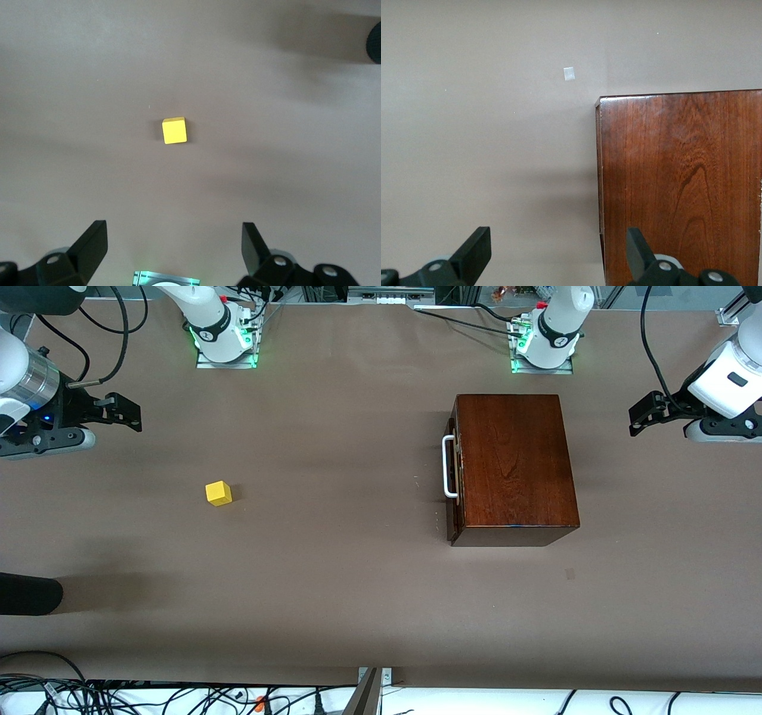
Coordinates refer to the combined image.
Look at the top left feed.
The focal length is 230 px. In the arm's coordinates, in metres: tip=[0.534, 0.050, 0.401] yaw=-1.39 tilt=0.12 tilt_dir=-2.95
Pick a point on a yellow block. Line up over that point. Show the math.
Yellow block: pixel (174, 130)
Spot straight below the gripper: (185, 133)
Offset right in the picture ≈ -0.023 m
Offset up in the picture ≈ 0.006 m
Picture right, in the arm's axes = (cos(yaw), sin(yaw)) = (cos(-1.39), sin(-1.39)) = (0.180, -0.984)
Picture up, in the arm's axes = (-sin(yaw), cos(yaw)) = (0.984, 0.180)
Move = offset right × picture right + offset up × picture up = -0.023 × (0.180, -0.984) + 0.006 × (0.984, 0.180) = (0.002, 0.024) m
Goal = tip + move = (0.534, 0.050) + (0.002, 0.024) = (0.536, 0.074) m
Length of the move = √(0.002² + 0.024²) = 0.024 m
Already lined up (within 0.02 m)? 0.024 ≥ 0.02, so no
